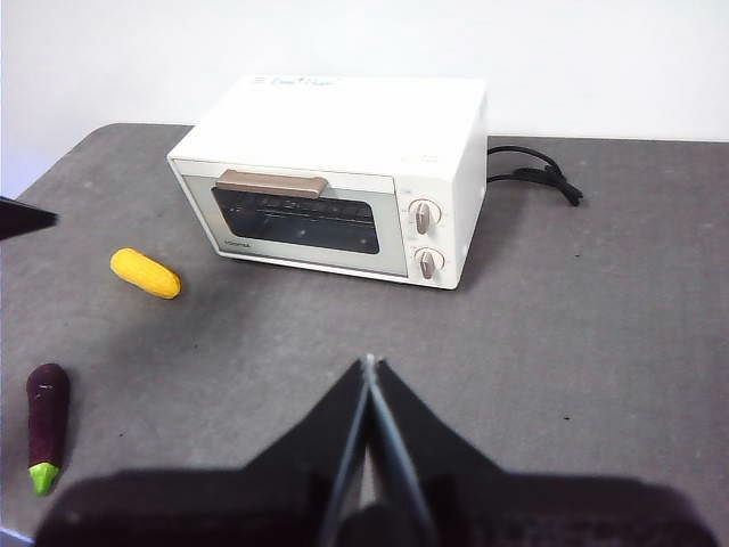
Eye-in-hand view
Is point x=608, y=213 farther from the camera than point x=429, y=66, or is it the other way around? Return JSON. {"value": "point x=429, y=66"}
Is point x=3, y=223 farther from the camera than the eggplant at x=46, y=425, or is it the other way around? Return JSON. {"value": "eggplant at x=46, y=425"}
Is point x=141, y=205 farther from the camera than point x=347, y=172, or is it the other way around? Return JSON. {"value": "point x=141, y=205"}
